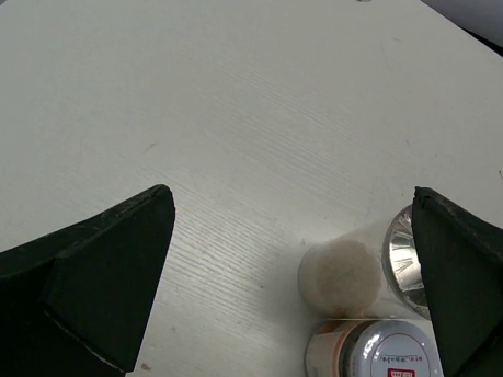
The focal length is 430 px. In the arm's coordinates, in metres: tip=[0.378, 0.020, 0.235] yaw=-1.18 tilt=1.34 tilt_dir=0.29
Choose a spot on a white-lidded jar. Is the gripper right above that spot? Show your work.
White-lidded jar: pixel (381, 363)
Spot straight below the gripper: (188, 279)
Offset right in the image ≈ 0.111 m
Offset up in the image ≈ -0.056 m
Image right, in the arm's axes = (cos(yaw), sin(yaw)) = (cos(-1.18), sin(-1.18)) = (0.381, -0.925)
Image up, in the arm's axes = (-sin(yaw), cos(yaw)) = (0.925, 0.381)
Move = offset right × image right + offset up × image up = 0.111 × (0.381, -0.925) + (-0.056) × (0.925, 0.381) = (-0.010, -0.124) m
New position = tip + move = (0.378, 0.020) + (-0.010, -0.124) = (0.368, -0.104) m
Length of the move = √((-0.010)² + (-0.124)²) = 0.124 m
Lined up (within 0.02 m)? 0.124 ≥ 0.02, so no
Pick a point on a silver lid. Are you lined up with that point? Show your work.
Silver lid: pixel (400, 263)
Spot straight below the gripper: (188, 279)
Offset right in the image ≈ 0.090 m
Offset up in the image ≈ -0.006 m (measured in the arm's xy plane; from this camera angle, the point appears above the landing spot)
Image right, in the arm's axes = (cos(yaw), sin(yaw)) = (cos(-1.18), sin(-1.18)) = (0.381, -0.925)
Image up, in the arm's axes = (-sin(yaw), cos(yaw)) = (0.925, 0.381)
Move = offset right × image right + offset up × image up = 0.090 × (0.381, -0.925) + (-0.006) × (0.925, 0.381) = (0.029, -0.086) m
New position = tip + move = (0.378, 0.020) + (0.029, -0.086) = (0.407, -0.066) m
Length of the move = √(0.029² + (-0.086)²) = 0.091 m
Lined up (within 0.02 m)? 0.091 ≥ 0.02, so no
